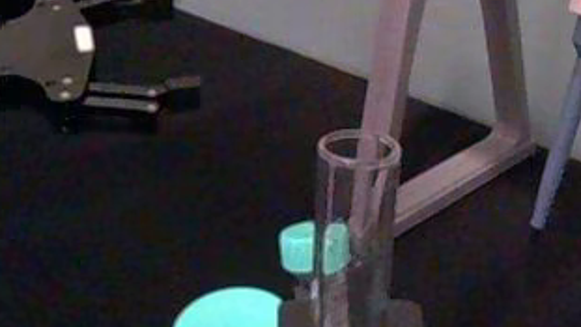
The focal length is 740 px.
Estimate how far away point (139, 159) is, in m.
0.544
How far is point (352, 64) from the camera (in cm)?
67.7
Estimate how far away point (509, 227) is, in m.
0.445
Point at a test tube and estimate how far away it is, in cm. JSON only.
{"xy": [342, 277], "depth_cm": 13.6}
